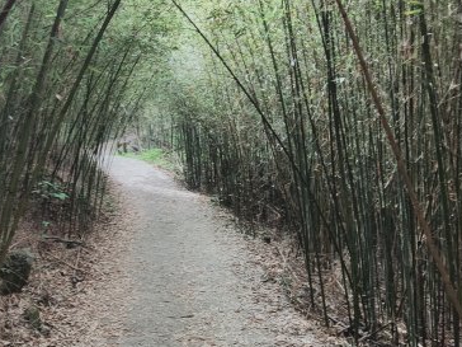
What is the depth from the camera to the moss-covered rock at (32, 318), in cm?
344.1
